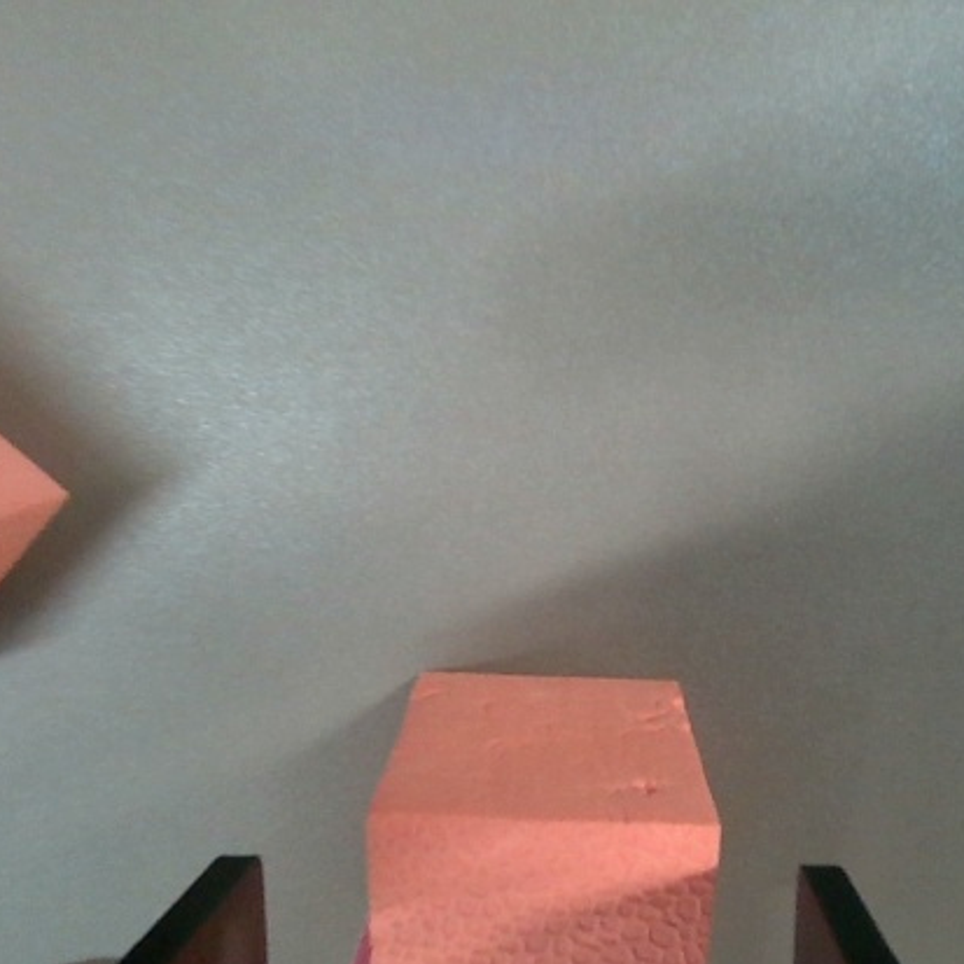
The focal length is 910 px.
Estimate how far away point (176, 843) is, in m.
0.221
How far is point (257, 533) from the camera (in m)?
0.200
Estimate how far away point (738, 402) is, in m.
0.193
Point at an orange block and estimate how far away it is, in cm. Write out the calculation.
Pixel: (542, 818)
Edge pixels: (369, 884), (712, 897)
Size in the image = sqrt((712 - 369)^2 + (897 - 884)^2) = 343 px
True size ≈ 5.8 cm
Depth = focal length * true size / size in the image = 910 * 5.8 / 343 = 15.4 cm
